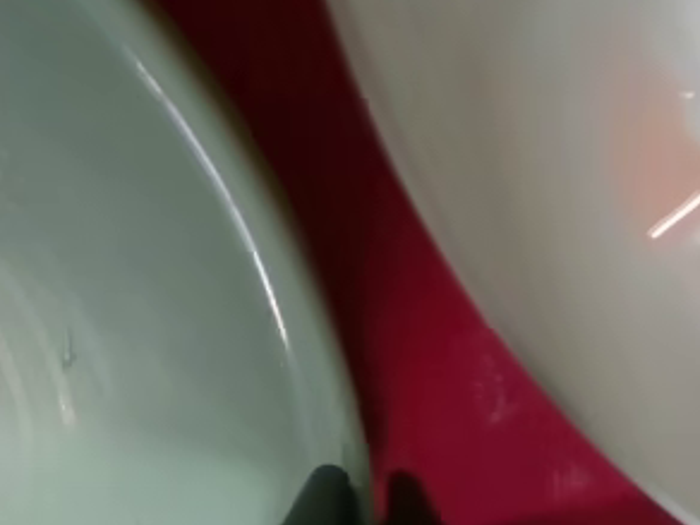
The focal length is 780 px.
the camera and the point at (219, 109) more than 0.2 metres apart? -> no
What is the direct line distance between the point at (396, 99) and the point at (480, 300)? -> It's about 0.025 metres.
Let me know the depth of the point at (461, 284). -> Its depth is about 0.088 metres.
